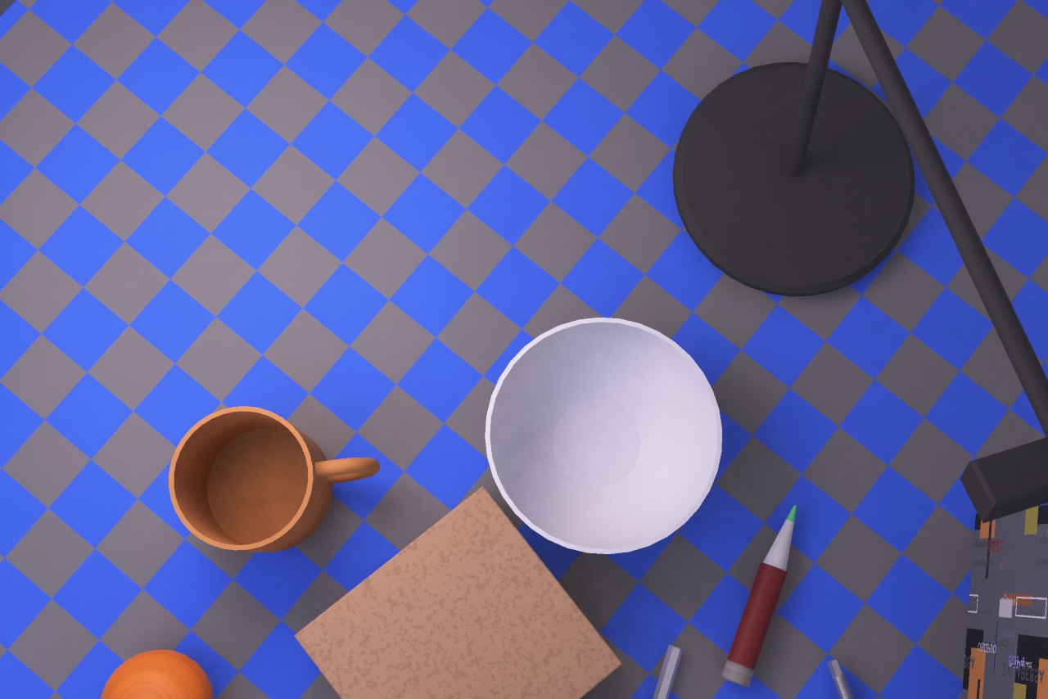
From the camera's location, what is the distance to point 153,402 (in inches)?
33.58

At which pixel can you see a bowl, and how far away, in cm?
(603,435), 85.1 cm

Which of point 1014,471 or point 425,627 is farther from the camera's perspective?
point 425,627

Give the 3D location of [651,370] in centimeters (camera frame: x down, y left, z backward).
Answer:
(1.4, -8.5, -83.9)

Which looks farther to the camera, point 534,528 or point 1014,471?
point 534,528

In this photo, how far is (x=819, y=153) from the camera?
0.875 metres

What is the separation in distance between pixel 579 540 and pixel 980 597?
0.880 ft

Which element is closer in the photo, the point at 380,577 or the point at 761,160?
the point at 380,577

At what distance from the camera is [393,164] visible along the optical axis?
0.886 meters

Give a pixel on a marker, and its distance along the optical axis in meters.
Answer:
(760, 608), 0.819 meters

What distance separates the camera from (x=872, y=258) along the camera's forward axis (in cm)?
86.2

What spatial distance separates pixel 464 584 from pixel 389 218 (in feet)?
0.873

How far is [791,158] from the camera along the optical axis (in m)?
0.856

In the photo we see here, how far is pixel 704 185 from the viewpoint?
869 mm

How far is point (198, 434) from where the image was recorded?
77.0 cm

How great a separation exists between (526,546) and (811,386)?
0.777 ft

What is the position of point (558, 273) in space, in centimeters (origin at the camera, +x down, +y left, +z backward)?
(-5.3, -2.4, -87.4)

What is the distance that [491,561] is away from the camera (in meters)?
0.774

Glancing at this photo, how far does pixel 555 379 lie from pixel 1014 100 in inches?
15.46
